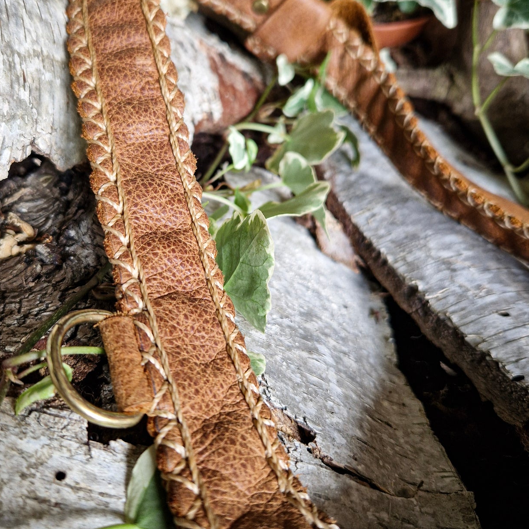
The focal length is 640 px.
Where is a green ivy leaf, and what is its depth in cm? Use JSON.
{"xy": [247, 266], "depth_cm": 19.1}
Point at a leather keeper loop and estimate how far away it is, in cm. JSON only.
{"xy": [125, 364], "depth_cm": 16.5}
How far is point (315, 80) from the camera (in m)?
0.280
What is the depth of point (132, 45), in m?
0.206
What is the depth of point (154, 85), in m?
0.202
